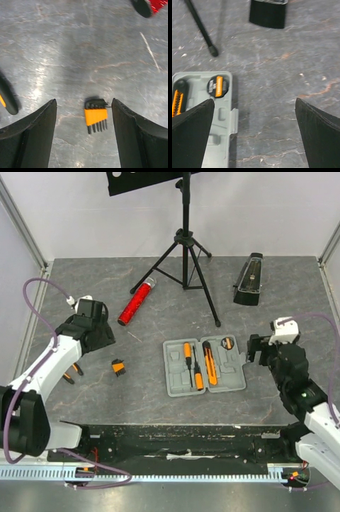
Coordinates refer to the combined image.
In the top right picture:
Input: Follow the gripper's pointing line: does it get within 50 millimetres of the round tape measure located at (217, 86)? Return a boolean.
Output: False
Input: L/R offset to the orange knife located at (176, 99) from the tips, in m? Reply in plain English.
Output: Compared with the fingertips, the orange knife located at (176, 99) sits off to the side by 0.147 metres to the left.
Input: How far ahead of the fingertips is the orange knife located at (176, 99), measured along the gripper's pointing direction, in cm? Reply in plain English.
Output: Counting only the direction the gripper points, the orange knife located at (176, 99) is ahead of the jaw tips by 7.4 centimetres.
